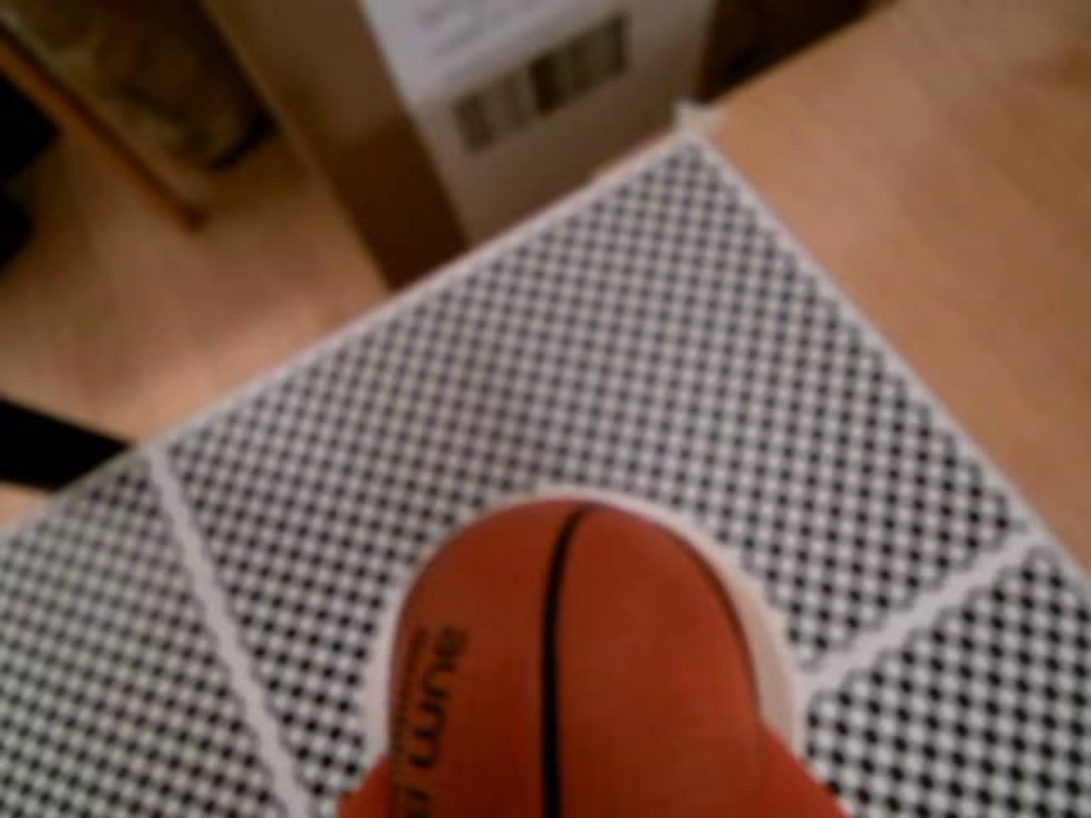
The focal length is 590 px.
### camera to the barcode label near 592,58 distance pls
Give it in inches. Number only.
15

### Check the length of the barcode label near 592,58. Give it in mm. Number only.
117

